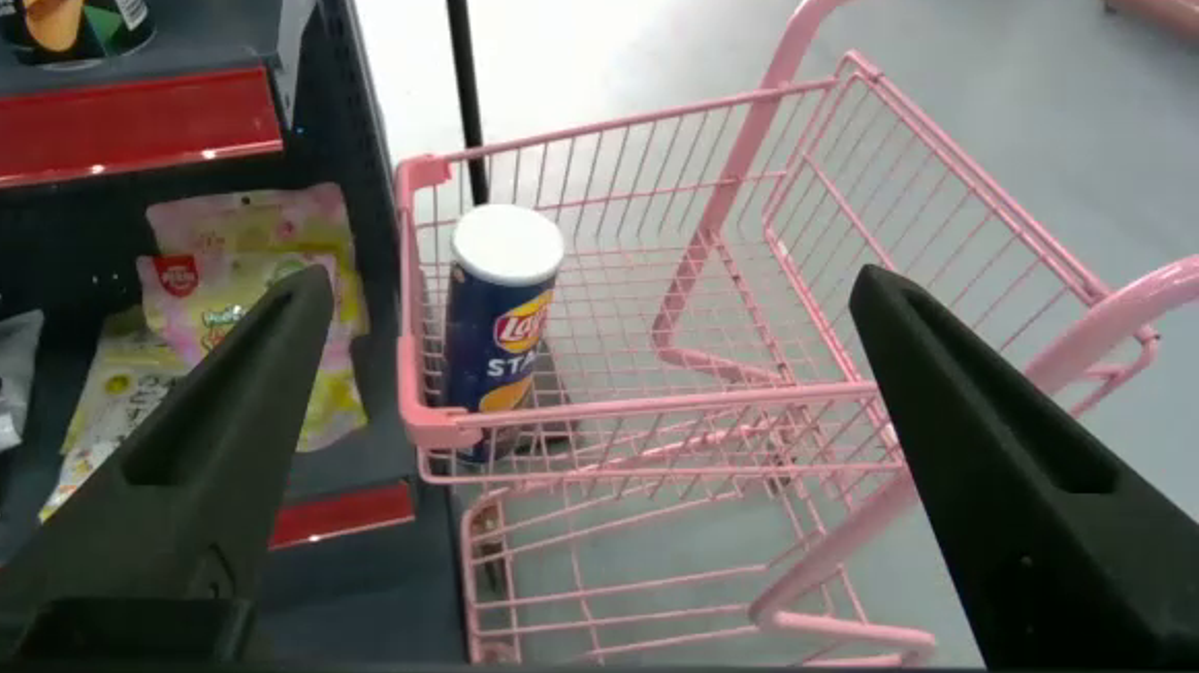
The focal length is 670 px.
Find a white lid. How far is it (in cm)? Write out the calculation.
Position in the image: (508, 248)
Opposite edges: (452, 245), (562, 245)
Apparent size = 562 - 452 = 110 px
Actual size: about 6.4 cm
Distance = focal length * actual size / apparent size = 670 * 6.4 / 110 = 39.0 cm
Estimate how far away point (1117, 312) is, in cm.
37.4
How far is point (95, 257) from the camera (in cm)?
73.7
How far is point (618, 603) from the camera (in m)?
1.02
